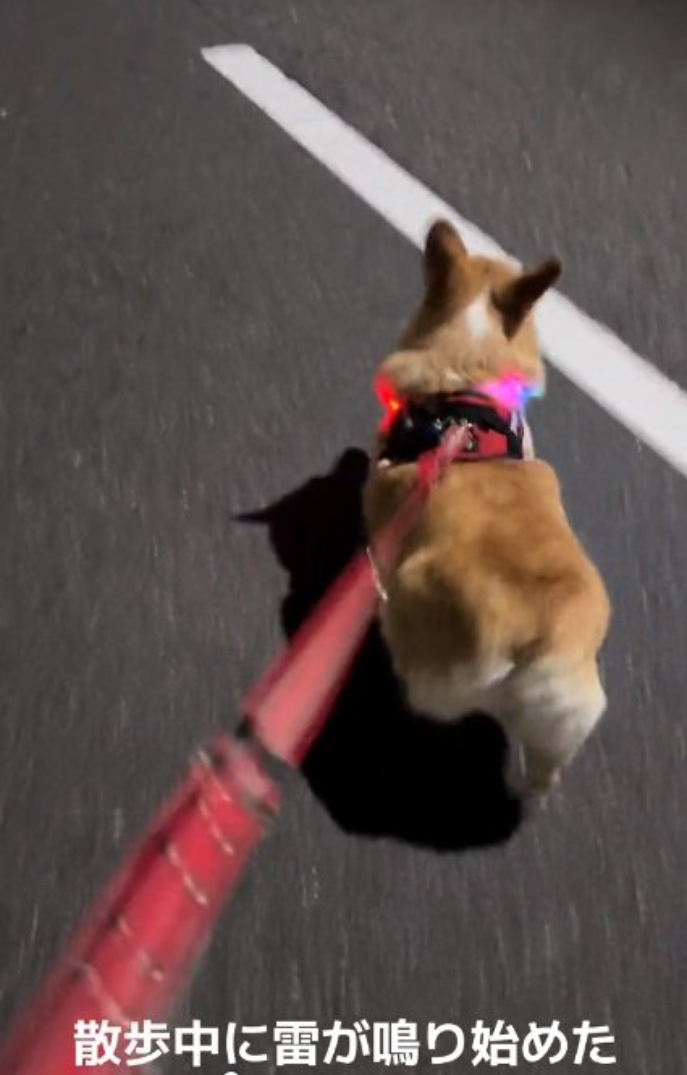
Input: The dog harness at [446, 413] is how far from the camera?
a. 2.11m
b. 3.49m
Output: a
